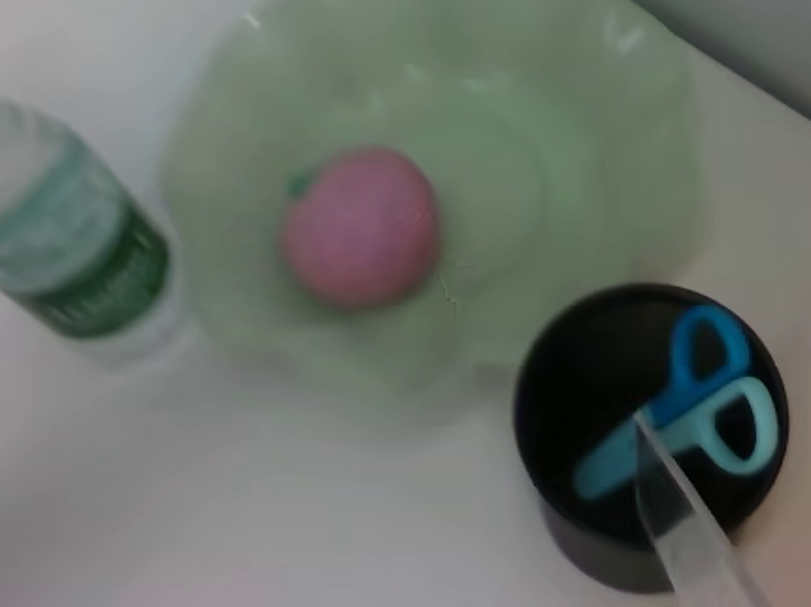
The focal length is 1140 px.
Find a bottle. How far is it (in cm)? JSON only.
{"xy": [14, 193], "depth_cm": 38.7}
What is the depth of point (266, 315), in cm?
45.0
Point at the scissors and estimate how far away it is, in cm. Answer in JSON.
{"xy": [685, 410], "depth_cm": 36.4}
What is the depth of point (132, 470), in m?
0.462
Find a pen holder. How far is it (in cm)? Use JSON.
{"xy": [596, 362], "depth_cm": 38.6}
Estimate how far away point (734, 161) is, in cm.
49.9
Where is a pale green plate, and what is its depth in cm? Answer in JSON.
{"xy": [487, 59], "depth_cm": 52.3}
